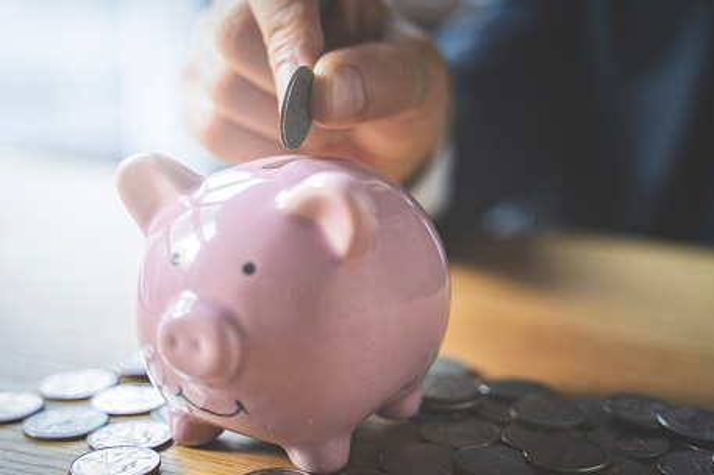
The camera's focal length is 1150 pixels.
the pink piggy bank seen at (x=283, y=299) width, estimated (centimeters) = 8.4
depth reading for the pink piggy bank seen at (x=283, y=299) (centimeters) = 29.8
